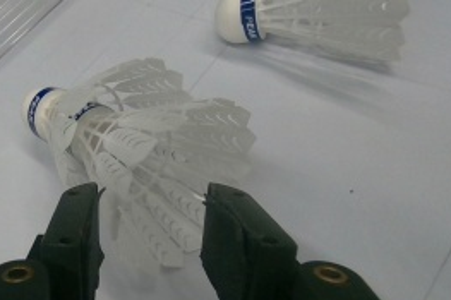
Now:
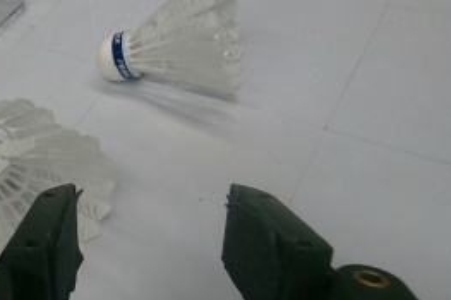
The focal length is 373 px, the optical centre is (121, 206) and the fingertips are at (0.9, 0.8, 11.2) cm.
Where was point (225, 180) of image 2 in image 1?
[380, 171]
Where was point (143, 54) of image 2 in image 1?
[282, 10]
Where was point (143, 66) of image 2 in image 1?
[276, 25]
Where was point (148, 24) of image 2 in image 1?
out of view
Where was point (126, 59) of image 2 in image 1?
[257, 16]
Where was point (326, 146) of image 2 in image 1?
out of view
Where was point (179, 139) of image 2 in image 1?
[318, 117]
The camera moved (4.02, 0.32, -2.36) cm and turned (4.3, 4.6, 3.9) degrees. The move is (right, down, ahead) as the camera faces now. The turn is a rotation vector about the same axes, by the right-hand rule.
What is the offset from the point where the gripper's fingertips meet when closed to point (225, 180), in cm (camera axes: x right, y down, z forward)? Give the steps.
Same point in image 1: (380, 171)
Lens distortion: small
With the camera's turn undone = (380, 171) rotated by (-4.3, -4.6, -3.9) degrees = (335, 185)
Shift in x = 335 - 225 = 110 px
Pixels from centre = 335 - 121 = 214 px
Depth = (focal length · move right - pixels from centre · move ahead) / shift = (373 · 4.02 - 214 · (-2.36)) / 110 = (1499.46 - (-505.04)) / 110 = 2004.5 / 110 = 18.2 cm
Right of the camera = (x - centre x) · depth / focal length = (225 - 121) · 18.2 / 373 = 5.1 cm
Down from the camera = (y - centre y) · depth / focal length = (180 - 206) · 18.2 / 373 = -1.3 cm
Offset = (right, down, depth) - fingertips = (5.1, -1.3, 18.2) - (0.9, 0.8, 11.2) = (4.2, -2.1, 7.0) cm
If I closed now, would that point be between the fingertips? no
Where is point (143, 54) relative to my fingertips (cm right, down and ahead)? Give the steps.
Same point in image 1: (282, 10)
Lens distortion: small
With the camera's turn undone = (282, 10) rotated by (-4.3, -4.6, -3.9) degrees = (231, 41)
Shift in x = 231 - 143 = 88 px
Pixels from centre = 231 - 121 = 110 px
Depth = (focal length · move right - pixels from centre · move ahead) / shift = (373 · 4.02 - 110 · (-2.36)) / 88 = (1499.46 - (-259.6)) / 88 = 1759.06 / 88 = 20.0 cm
Right of the camera = (x - centre x) · depth / focal length = (143 - 121) · 20.0 / 373 = 1.2 cm
Down from the camera = (y - centre y) · depth / focal length = (54 - 206) · 20.0 / 373 = -8.2 cm
Offset = (right, down, depth) - fingertips = (1.2, -8.2, 20.0) - (0.9, 0.8, 11.2) = (0.3, -9.0, 8.8) cm
If I closed now, would that point be between the fingertips? no
